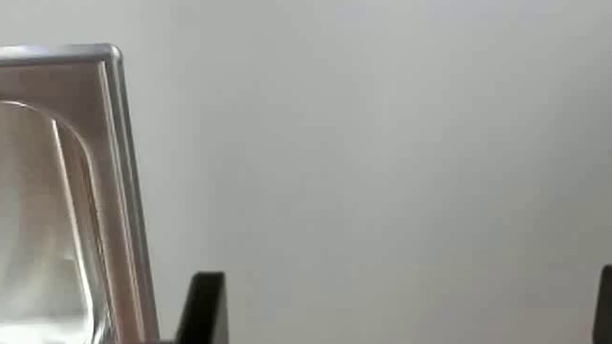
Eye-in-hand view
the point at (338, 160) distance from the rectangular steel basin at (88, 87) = 17.6 cm
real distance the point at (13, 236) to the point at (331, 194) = 30.3 cm
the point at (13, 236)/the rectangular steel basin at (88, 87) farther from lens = the point at (13, 236)
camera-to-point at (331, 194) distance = 50.4 cm
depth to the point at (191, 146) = 47.0 cm
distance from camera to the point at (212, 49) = 44.1 cm
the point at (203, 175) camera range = 48.2 cm
